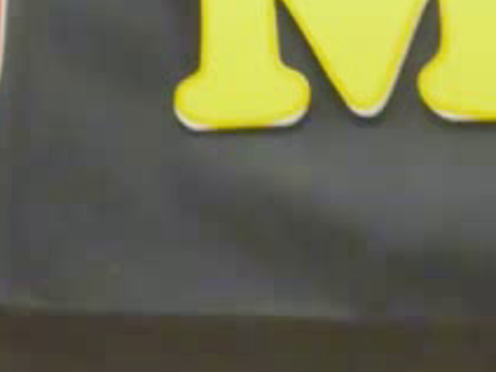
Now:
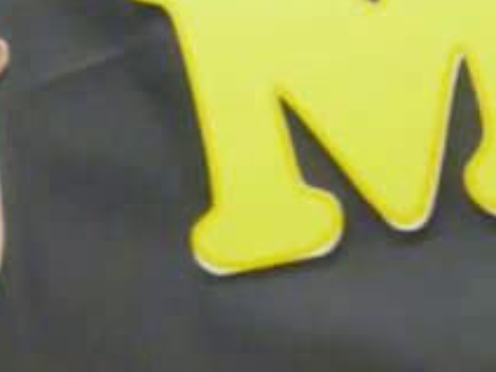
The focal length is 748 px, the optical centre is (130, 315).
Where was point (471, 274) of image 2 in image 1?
[412, 161]
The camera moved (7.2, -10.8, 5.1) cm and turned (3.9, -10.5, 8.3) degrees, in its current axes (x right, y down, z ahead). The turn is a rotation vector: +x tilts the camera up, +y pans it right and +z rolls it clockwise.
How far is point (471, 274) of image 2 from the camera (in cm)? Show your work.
Match in image 1: (412, 161)
Lens distortion: too large to triangulate
Estimated depth ≈ 43.6 cm
